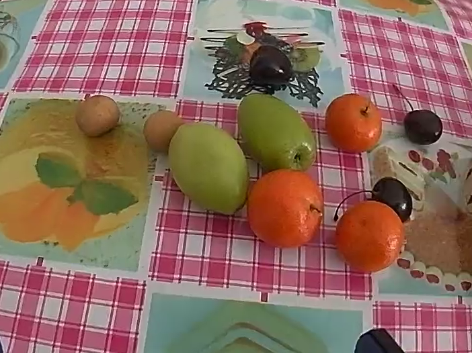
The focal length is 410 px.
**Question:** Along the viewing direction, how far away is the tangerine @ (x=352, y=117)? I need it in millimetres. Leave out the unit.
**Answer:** 224

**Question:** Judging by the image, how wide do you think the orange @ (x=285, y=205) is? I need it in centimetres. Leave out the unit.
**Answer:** 3.9

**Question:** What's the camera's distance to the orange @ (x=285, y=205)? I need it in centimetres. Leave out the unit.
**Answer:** 19.6

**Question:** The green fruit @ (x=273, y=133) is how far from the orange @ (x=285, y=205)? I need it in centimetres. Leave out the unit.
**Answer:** 4.6

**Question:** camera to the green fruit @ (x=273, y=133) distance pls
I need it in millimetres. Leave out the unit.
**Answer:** 218

